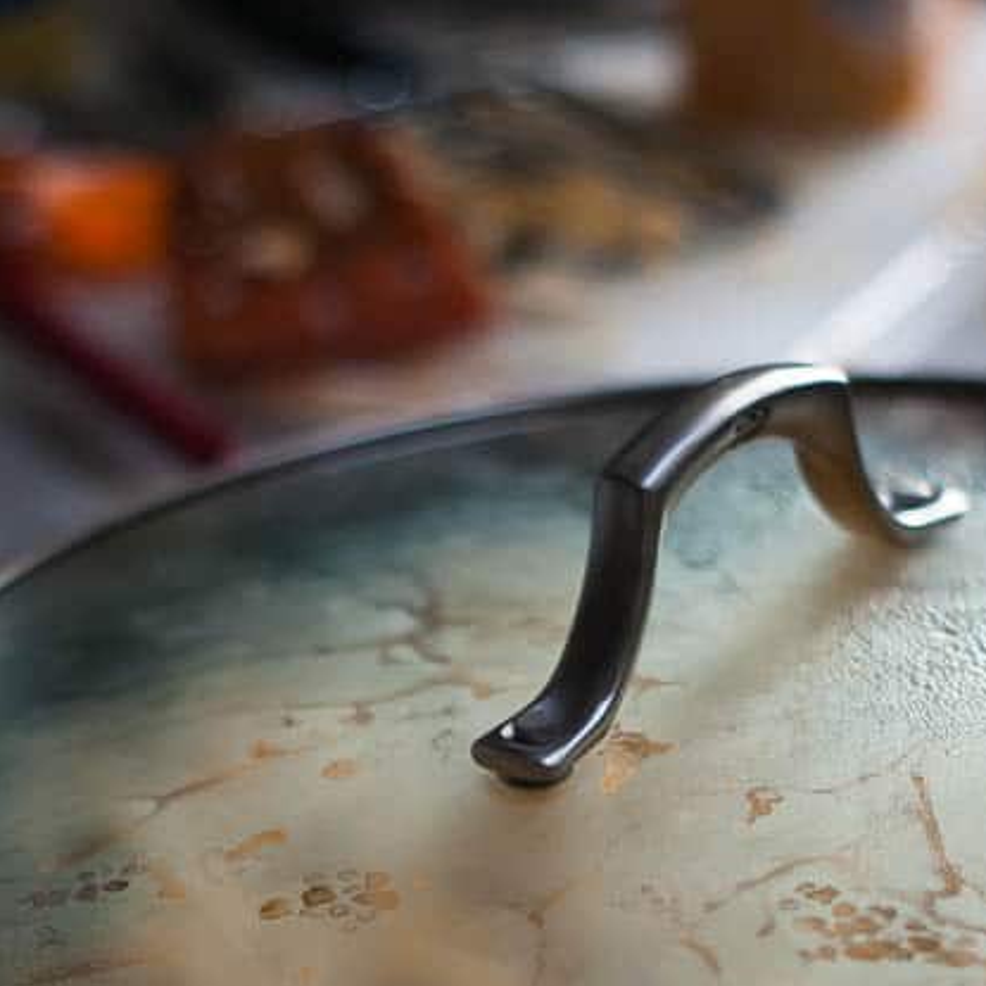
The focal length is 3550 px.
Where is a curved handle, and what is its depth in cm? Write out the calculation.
Position in the image: (640, 542)
Edge pixels: (473, 756), (844, 386)
Size in pixels = sqrt((844 - 473)^2 + (756 - 386)^2) = 524 px
Actual size ≈ 9.6 cm
Depth = focal length * actual size / size in pixels = 3550 * 9.6 / 524 = 65.0 cm
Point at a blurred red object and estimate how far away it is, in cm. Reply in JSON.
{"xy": [29, 302], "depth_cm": 105.9}
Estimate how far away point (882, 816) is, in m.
0.638
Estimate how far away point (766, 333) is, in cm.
104.7
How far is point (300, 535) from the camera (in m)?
0.730
